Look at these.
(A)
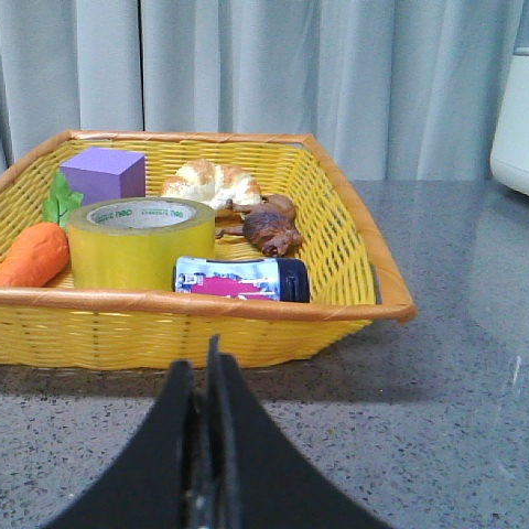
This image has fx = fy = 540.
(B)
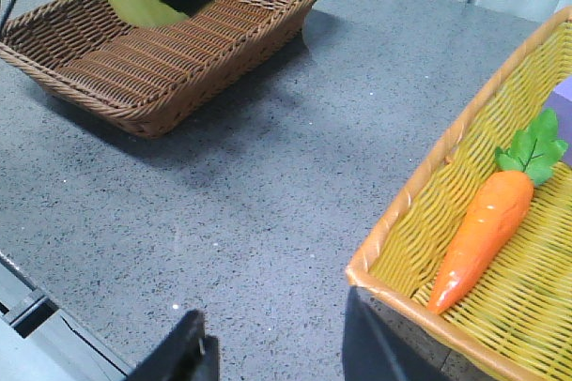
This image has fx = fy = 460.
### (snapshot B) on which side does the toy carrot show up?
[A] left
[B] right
B

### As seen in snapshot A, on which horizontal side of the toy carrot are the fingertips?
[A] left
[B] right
B

